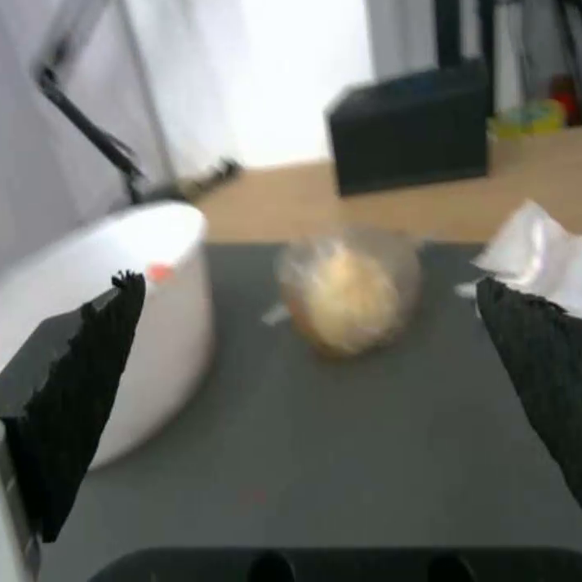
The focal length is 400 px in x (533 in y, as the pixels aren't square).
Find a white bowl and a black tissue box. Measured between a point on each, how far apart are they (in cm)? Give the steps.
White bowl: at (166, 345), depth: about 30.0 cm
Black tissue box: at (410, 129), depth: about 51.1 cm
Offset in the image plane: about 31.5 cm
Depth offset = 51.1 - 30.0 = 21.1 cm
Straight-line distance = sqrt(offset in the image plane^2 + depth offset^2) = sqrt(31.5^2 + 21.1^2) = 37.9 cm
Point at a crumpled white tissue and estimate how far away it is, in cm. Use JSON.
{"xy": [578, 272], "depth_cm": 27.8}
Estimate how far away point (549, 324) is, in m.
0.090
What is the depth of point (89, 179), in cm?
115.6
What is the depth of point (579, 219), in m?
0.375
